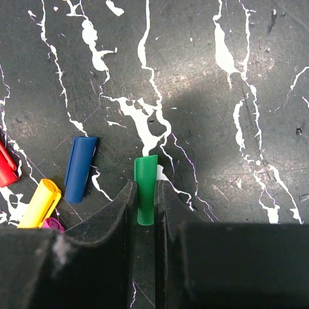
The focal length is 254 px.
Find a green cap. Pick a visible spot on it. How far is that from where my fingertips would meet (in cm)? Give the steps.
Where the fingertips would meet: at (147, 185), depth ≈ 14.9 cm
Green cap: at (144, 177), depth ≈ 14.2 cm
Forward = object depth - fingertip depth = 14.2 - 14.9 = -0.7 cm
Right of the fingertips ≈ -0.1 cm
Down from the fingertips ≈ -0.5 cm
Straight-line distance = √(forward² + right² + down²) = √((-0.7)² + (-0.1)² + (-0.5)²) = 0.9 cm
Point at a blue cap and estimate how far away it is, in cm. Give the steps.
Position in the image: (80, 168)
Edges: (68, 166), (88, 171)
Span in pixels = √((88 - 68)² + (171 - 166)²) = 21 px
Physical span ≈ 1.2 cm
Distance = focal length × physical span / span in pixels = 254 × 1.2 / 21 = 14.5 cm
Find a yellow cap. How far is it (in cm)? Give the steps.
Position in the image: (40, 202)
Edges: (29, 201), (51, 212)
Span in pixels = √((51 - 29)² + (212 - 201)²) = 25 px
Physical span ≈ 1.5 cm
Distance = focal length × physical span / span in pixels = 254 × 1.5 / 25 = 15.2 cm
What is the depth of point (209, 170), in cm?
14.9
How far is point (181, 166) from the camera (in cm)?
15.0
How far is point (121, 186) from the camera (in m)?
0.16
